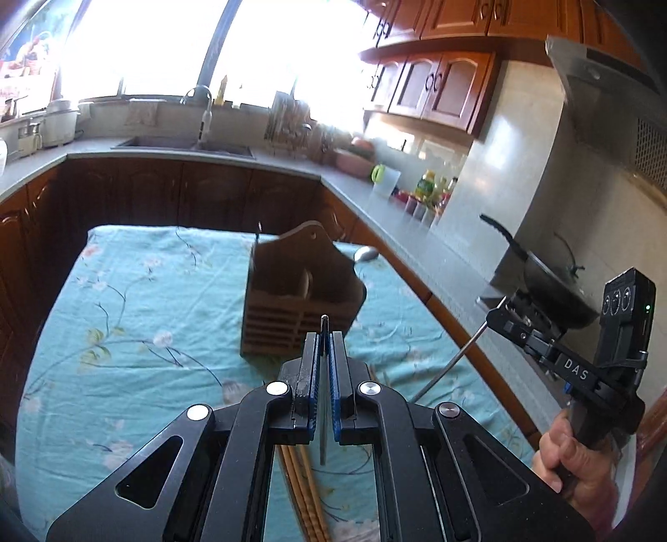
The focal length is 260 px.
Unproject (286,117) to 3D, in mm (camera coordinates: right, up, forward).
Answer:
(-212, 953, 1355)

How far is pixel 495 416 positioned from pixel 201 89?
6.630 ft

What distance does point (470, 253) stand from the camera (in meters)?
0.84

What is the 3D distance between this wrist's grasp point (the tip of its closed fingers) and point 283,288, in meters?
0.19

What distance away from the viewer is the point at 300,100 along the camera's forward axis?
4.438ft

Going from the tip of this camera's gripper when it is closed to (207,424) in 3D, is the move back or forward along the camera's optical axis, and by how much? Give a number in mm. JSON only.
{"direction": "back", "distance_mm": 71}

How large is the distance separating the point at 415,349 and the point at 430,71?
1253 millimetres

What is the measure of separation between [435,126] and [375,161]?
783 mm

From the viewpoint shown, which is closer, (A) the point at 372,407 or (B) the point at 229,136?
(A) the point at 372,407

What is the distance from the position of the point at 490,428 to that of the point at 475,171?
0.88 metres

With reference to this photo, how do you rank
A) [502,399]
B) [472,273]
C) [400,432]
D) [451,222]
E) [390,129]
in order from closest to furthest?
[400,432]
[502,399]
[472,273]
[451,222]
[390,129]

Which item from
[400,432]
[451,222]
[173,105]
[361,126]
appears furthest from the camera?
[361,126]

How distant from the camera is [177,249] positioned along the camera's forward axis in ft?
1.58

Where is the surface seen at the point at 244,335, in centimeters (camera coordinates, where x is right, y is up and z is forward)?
(-10.0, -8.0, 31.8)

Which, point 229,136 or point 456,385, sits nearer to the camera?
point 456,385

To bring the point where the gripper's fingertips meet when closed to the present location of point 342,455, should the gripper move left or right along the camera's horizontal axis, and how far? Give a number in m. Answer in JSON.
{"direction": "right", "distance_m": 0.025}

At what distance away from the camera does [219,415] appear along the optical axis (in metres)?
0.07

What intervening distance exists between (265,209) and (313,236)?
41.84 inches

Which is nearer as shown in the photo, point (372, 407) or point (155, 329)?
point (372, 407)

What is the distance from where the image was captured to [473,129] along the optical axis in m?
0.75

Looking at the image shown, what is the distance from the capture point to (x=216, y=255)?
20.09 inches

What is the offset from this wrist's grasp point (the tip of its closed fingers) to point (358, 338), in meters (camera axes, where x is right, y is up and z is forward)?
(0.065, -0.079, 0.311)

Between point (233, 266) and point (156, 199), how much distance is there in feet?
3.04

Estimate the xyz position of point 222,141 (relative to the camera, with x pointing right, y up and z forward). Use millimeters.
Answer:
(-645, 864, 1433)

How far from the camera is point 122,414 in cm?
19.5

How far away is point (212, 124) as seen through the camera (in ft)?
4.40

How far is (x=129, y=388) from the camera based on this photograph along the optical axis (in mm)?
225
